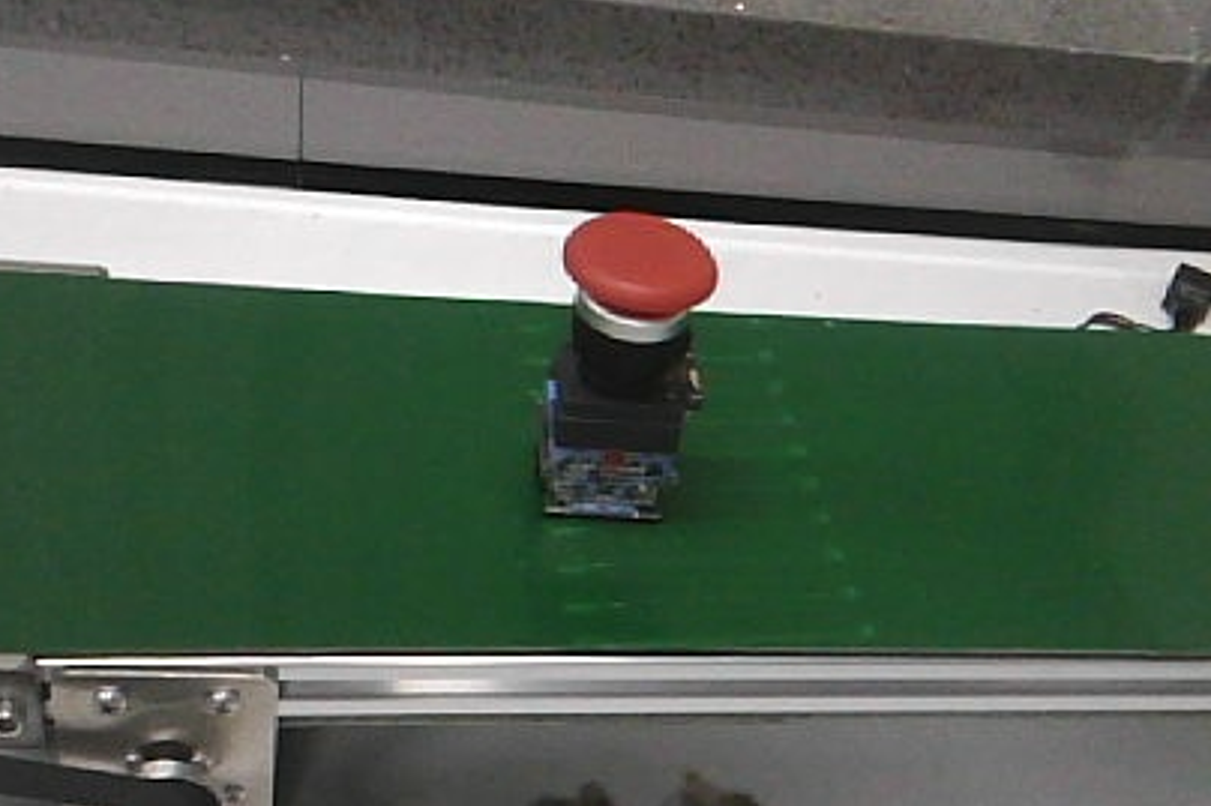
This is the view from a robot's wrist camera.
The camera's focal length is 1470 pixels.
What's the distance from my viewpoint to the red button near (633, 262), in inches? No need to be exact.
14 in
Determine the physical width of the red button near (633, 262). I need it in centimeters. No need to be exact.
4 cm
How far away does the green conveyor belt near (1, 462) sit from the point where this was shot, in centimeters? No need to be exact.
37 cm
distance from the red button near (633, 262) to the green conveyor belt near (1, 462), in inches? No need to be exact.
7 in
